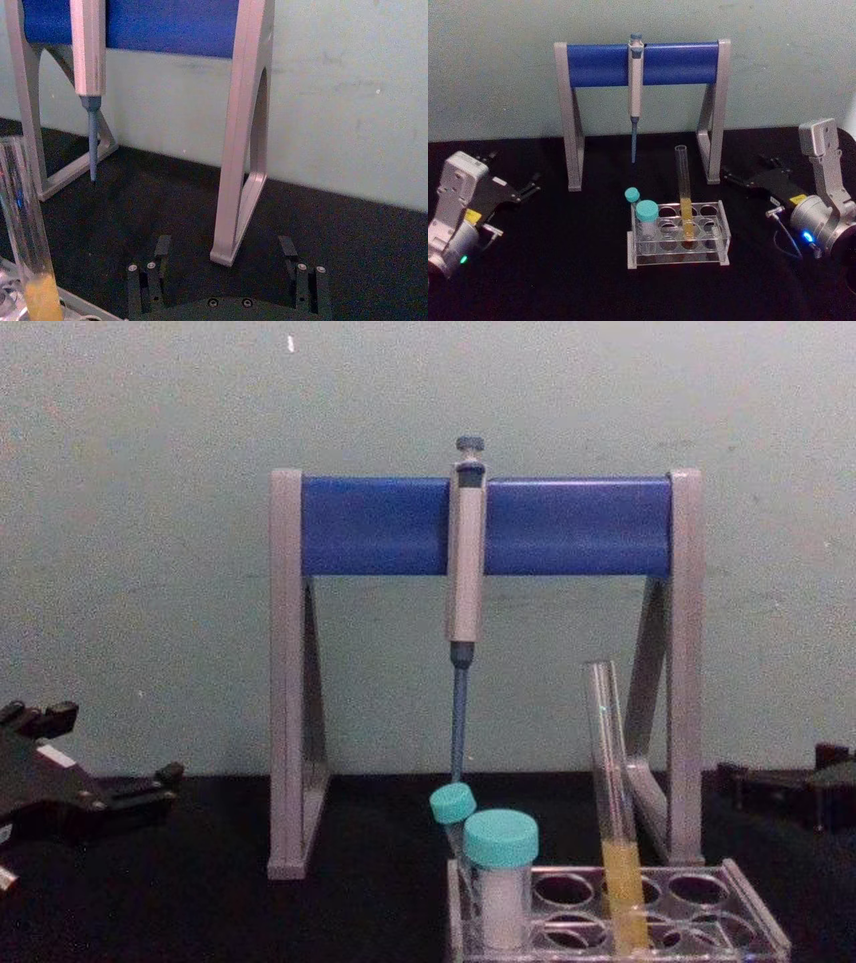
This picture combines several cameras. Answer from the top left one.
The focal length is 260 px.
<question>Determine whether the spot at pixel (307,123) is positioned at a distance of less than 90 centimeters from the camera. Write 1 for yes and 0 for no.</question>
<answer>1</answer>
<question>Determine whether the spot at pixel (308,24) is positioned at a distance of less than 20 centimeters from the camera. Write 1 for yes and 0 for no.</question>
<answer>0</answer>
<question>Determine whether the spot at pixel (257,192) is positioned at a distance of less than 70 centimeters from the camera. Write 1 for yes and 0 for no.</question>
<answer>1</answer>
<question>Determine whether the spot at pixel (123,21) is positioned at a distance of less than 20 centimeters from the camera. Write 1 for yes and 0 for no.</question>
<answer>0</answer>
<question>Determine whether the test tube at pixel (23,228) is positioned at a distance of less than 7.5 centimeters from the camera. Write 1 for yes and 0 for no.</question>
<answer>0</answer>
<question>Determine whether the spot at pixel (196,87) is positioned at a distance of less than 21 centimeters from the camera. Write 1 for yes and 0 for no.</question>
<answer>0</answer>
